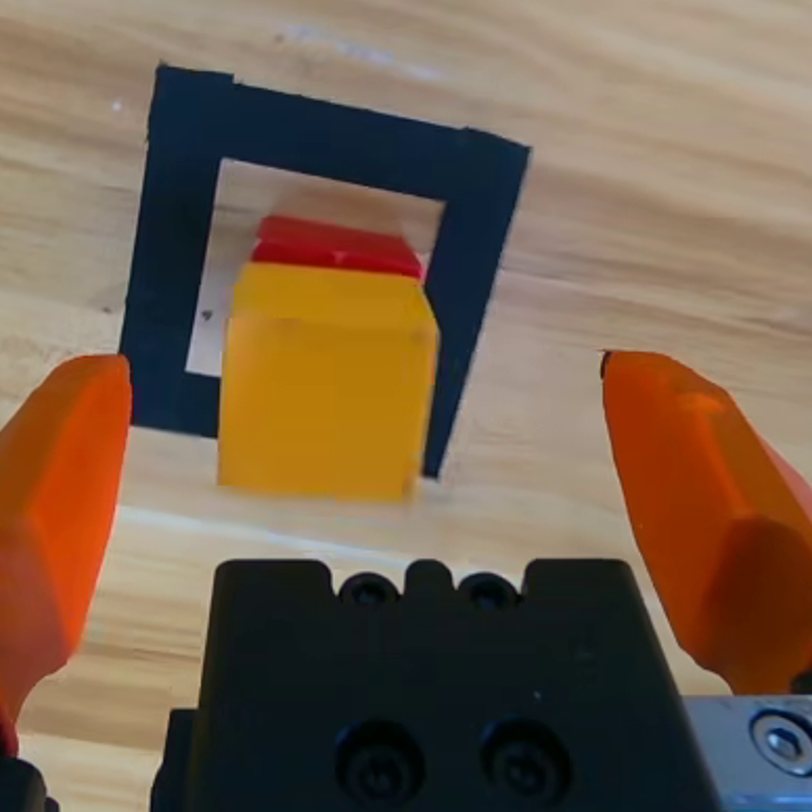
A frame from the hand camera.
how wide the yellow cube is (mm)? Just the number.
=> 40
